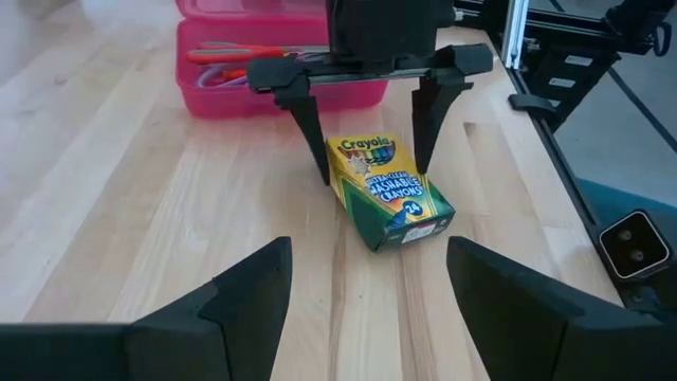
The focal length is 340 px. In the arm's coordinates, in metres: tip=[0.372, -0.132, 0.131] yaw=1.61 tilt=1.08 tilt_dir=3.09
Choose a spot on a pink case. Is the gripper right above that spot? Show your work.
Pink case: pixel (243, 21)
Going straight down, the gripper lands at: (322, 369)
Offset right in the picture ≈ -0.110 m
Offset up in the picture ≈ 0.355 m
Picture right, in the arm's axes = (cos(yaw), sin(yaw)) = (cos(1.61), sin(1.61)) = (-0.039, 0.999)
Picture up, in the arm's axes = (-sin(yaw), cos(yaw)) = (-0.999, -0.039)
Move = offset right * picture right + offset up * picture up = -0.110 * (-0.039, 0.999) + 0.355 * (-0.999, -0.039) = (-0.350, -0.124) m
Target = tip + move = (0.372, -0.132) + (-0.350, -0.124) = (0.022, -0.256) m
Length of the move = sqrt((-0.350)^2 + (-0.124)^2) = 0.371 m
Lined up (within 0.02 m)? 0.371 >= 0.02, so no
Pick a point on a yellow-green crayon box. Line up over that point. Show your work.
Yellow-green crayon box: pixel (398, 207)
Going straight down, the gripper lands at: (322, 369)
Offset right in the picture ≈ 0.050 m
Offset up in the picture ≈ 0.105 m
Picture right, in the arm's axes = (cos(yaw), sin(yaw)) = (cos(1.61), sin(1.61)) = (-0.039, 0.999)
Picture up, in the arm's axes = (-sin(yaw), cos(yaw)) = (-0.999, -0.039)
Move = offset right * picture right + offset up * picture up = 0.050 * (-0.039, 0.999) + 0.105 * (-0.999, -0.039) = (-0.107, 0.046) m
Target = tip + move = (0.372, -0.132) + (-0.107, 0.046) = (0.265, -0.086) m
Length of the move = sqrt((-0.107)^2 + 0.046^2) = 0.116 m
Lined up before moving (within 0.02 m)? 0.116 >= 0.02, so no
